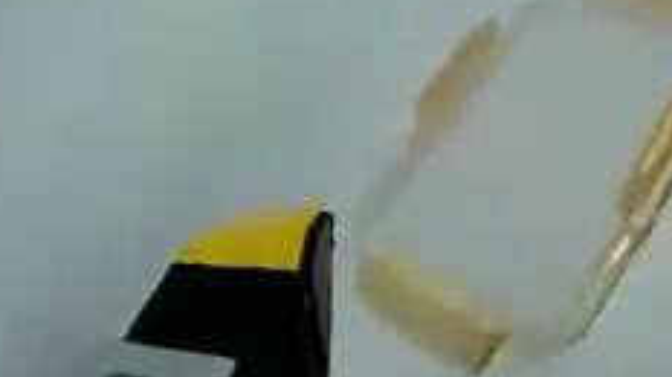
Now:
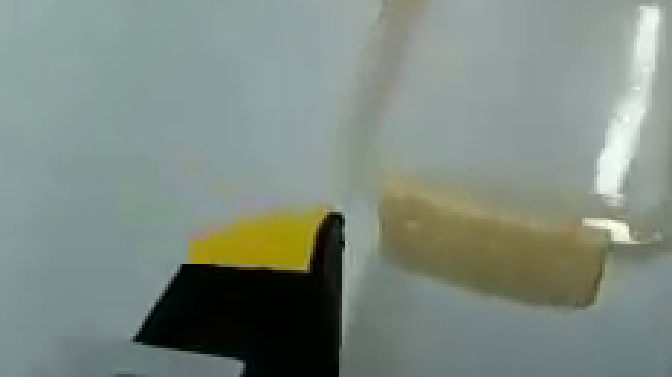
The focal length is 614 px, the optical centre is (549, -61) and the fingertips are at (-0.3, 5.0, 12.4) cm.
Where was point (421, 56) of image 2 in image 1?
[419, 185]
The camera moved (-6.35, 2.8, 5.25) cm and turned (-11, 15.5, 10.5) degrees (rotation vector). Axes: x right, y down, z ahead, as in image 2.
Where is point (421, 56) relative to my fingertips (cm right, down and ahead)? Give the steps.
Match in image 1: (419, 185)
Lens distortion: large, but it has little effect on this depth
With the camera's turn undone = (419, 185) rotated by (11, -15.5, -10.5) degrees = (285, 107)
Disparity in x = 285 - 421 = -136 px
Pixels from centre = 285 - 549 = -264 px
Depth = (focal length * move right - pixels from centre * move ahead) / disparity = (614 * (-6.35) - (-264) * 5.25) / (-136) = (-3898.9 - (-1386)) / (-136) = -2512.9 / (-136) = 18.5 cm
Right of the camera ≈ -4.0 cm
Down from the camera ≈ 3.6 cm
From the fingertips = (right, down, depth) - fingertips = (-4.0, 3.6, 18.5) - (-0.3, 5.0, 12.4) = (-3.7, -1.4, 6.1) cm
Would the fingertips close on that exact spot? no
